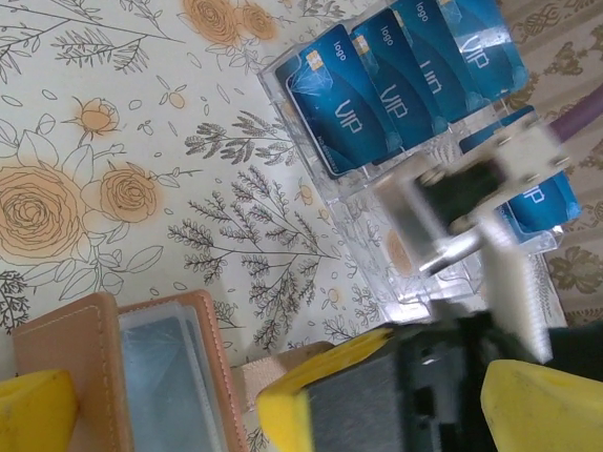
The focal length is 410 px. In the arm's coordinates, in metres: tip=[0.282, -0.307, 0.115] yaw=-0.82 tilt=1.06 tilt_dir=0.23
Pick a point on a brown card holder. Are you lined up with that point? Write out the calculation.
Brown card holder: pixel (76, 337)
Where the gripper would land, going straight down: (128, 397)
Offset right in the image ≈ -0.033 m
Offset up in the image ≈ 0.013 m
Image right, in the arm's axes = (cos(yaw), sin(yaw)) = (cos(-0.82), sin(-0.82)) = (0.682, -0.731)
Image up, in the arm's axes = (-sin(yaw), cos(yaw)) = (0.731, 0.682)
Move = offset right · image right + offset up · image up = -0.033 · (0.682, -0.731) + 0.013 · (0.731, 0.682) = (-0.013, 0.033) m
Goal = tip + move = (0.282, -0.307) + (-0.013, 0.033) = (0.269, -0.274) m
Distance to move = √((-0.013)² + 0.033²) = 0.035 m
Lined up (within 0.02 m)? 0.035 ≥ 0.02, so no
